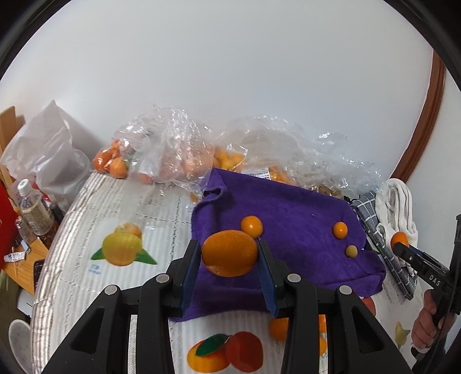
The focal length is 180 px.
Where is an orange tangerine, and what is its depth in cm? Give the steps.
Position in the image: (230, 253)
Edge pixels: (201, 253), (257, 253)
Size in the image = 257 - 201 = 56 px
Real size ≈ 3.5 cm
Depth = focal length · real size / size in the image = 180 · 3.5 / 56 = 11.2 cm
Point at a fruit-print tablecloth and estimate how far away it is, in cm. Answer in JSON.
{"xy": [121, 218], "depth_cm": 21.8}
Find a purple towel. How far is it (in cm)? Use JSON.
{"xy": [287, 207], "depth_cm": 33.1}
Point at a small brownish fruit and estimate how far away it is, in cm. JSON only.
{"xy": [351, 251], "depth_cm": 26.2}
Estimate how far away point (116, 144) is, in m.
0.264
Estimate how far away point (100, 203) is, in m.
0.224
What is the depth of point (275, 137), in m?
0.339
